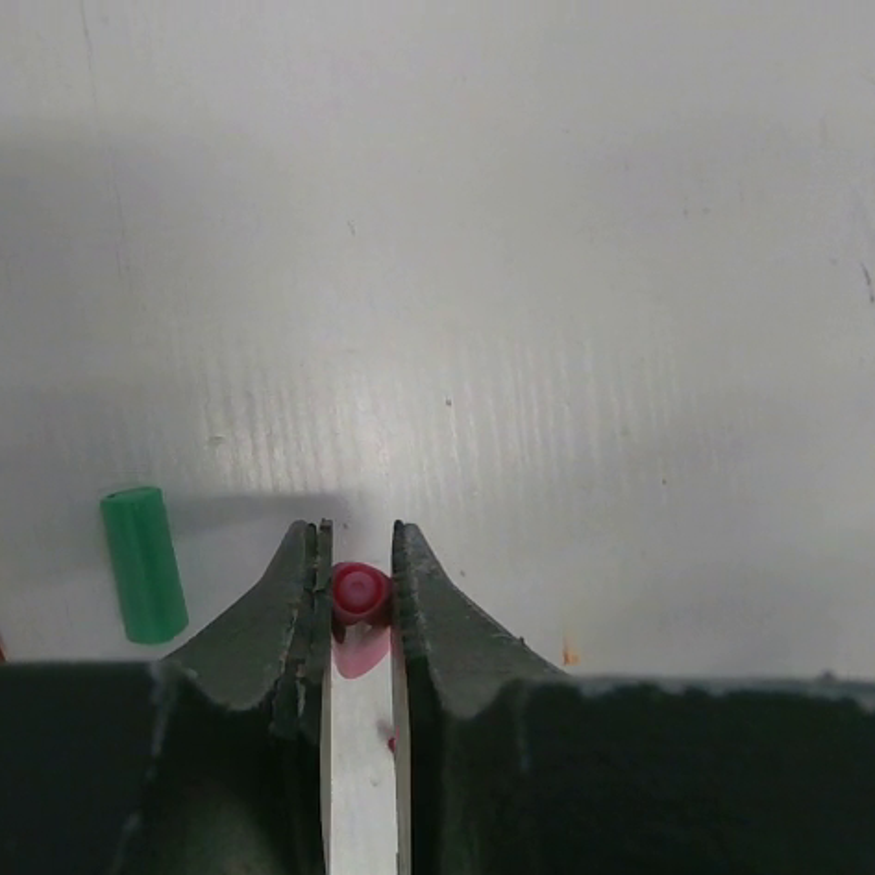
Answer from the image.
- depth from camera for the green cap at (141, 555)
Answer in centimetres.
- 14.4 cm.
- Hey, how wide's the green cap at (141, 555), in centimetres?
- 1.2 cm.
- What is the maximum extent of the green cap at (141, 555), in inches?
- 1.2 in.
